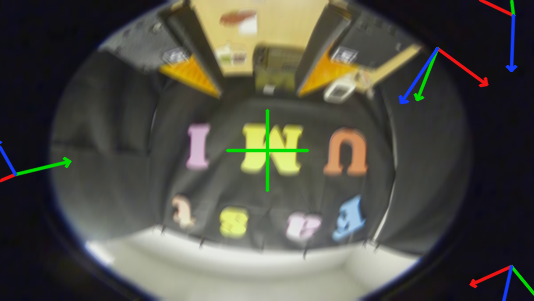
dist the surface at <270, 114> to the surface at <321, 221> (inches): 33
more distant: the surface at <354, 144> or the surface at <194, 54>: surface at <354, 144>
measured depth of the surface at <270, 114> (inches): 32
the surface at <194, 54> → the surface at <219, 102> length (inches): 33
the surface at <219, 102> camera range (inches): 32
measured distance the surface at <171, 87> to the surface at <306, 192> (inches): 49
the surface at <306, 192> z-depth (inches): 32
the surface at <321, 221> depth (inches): 31
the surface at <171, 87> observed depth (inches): 31
